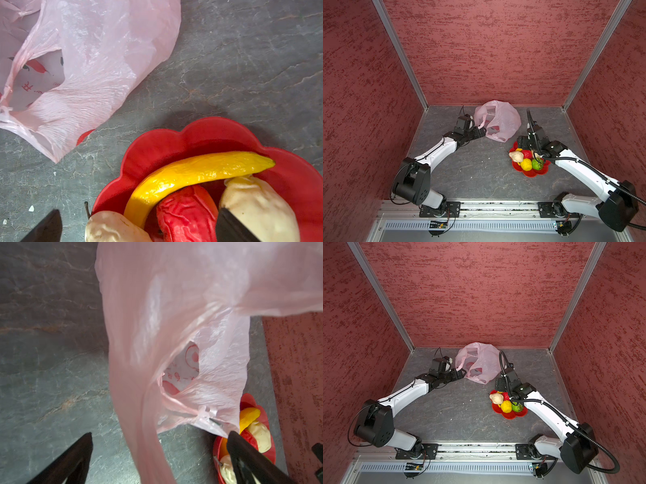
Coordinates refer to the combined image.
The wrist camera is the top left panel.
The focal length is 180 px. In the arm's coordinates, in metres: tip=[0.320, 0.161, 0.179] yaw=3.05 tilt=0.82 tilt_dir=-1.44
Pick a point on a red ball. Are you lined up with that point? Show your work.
Red ball: at (188, 220)
Spot straight below the gripper: (159, 200)
Gap right in the image ≈ 0.030 m
Gap up in the image ≈ -0.016 m
Image right, in the arm's axes = (cos(yaw), sin(yaw)) = (cos(3.05), sin(3.05)) = (-0.996, 0.091)
Image up, in the arm's axes = (-sin(yaw), cos(yaw)) = (-0.091, -0.996)
Move = gap right × image right + gap up × image up = 0.030 × (-0.996, 0.091) + (-0.016) × (-0.091, -0.996) = (-0.028, 0.019) m
New position = tip + move = (0.320, 0.161) + (-0.028, 0.019) = (0.292, 0.180) m
Distance to move = √((-0.028)² + 0.019²) = 0.034 m
Lined up (within 0.02 m)? 0.034 ≥ 0.02, so no
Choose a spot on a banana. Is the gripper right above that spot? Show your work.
Banana: at (196, 173)
Spot straight below the gripper: (159, 200)
Gap right in the image ≈ 0.042 m
Gap up in the image ≈ 0.026 m
Image right, in the arm's axes = (cos(yaw), sin(yaw)) = (cos(3.05), sin(3.05)) = (-0.996, 0.091)
Image up, in the arm's axes = (-sin(yaw), cos(yaw)) = (-0.091, -0.996)
Move = gap right × image right + gap up × image up = 0.042 × (-0.996, 0.091) + 0.026 × (-0.091, -0.996) = (-0.044, -0.022) m
New position = tip + move = (0.320, 0.161) + (-0.044, -0.022) = (0.276, 0.139) m
Distance to move = √((-0.044)² + (-0.022)²) = 0.049 m
Lined up (within 0.02 m)? 0.049 ≥ 0.02, so no
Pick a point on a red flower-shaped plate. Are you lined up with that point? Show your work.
Red flower-shaped plate: at (317, 198)
Spot straight below the gripper: (159, 200)
Gap right in the image ≈ 0.153 m
Gap up in the image ≈ 0.002 m
Image right, in the arm's axes = (cos(yaw), sin(yaw)) = (cos(3.05), sin(3.05)) = (-0.996, 0.091)
Image up, in the arm's axes = (-sin(yaw), cos(yaw)) = (-0.091, -0.996)
Move = gap right × image right + gap up × image up = 0.153 × (-0.996, 0.091) + 0.002 × (-0.091, -0.996) = (-0.153, 0.012) m
New position = tip + move = (0.320, 0.161) + (-0.153, 0.012) = (0.167, 0.173) m
Distance to move = √((-0.153)² + 0.012²) = 0.153 m
Lined up (within 0.02 m)? 0.153 ≥ 0.02, so no
